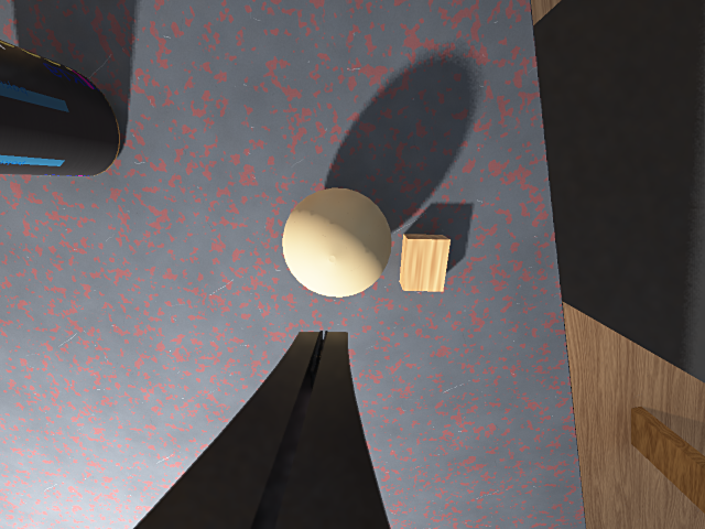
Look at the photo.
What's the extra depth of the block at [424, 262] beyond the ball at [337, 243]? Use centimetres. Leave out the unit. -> 5.2
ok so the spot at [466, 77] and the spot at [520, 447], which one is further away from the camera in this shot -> spot at [520, 447]
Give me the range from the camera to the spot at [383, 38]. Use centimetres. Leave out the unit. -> 14.7
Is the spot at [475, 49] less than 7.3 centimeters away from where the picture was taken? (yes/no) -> no
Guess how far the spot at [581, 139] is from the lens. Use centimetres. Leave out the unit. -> 53.2
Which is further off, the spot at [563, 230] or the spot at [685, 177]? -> spot at [563, 230]
